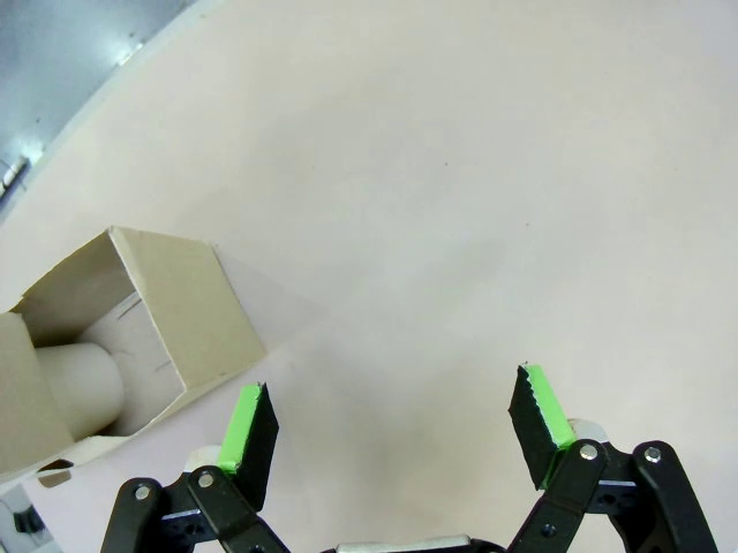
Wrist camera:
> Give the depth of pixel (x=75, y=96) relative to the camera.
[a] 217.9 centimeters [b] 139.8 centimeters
[b]
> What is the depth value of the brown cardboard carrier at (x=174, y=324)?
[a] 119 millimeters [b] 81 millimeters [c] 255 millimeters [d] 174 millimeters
[d]
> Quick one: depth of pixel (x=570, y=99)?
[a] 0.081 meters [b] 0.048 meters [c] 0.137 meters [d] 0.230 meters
[d]
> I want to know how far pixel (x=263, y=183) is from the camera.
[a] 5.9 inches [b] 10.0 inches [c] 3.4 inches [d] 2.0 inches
[b]
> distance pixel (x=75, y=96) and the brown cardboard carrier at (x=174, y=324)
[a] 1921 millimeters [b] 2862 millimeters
[a]
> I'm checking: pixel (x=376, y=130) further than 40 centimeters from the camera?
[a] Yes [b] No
[b]
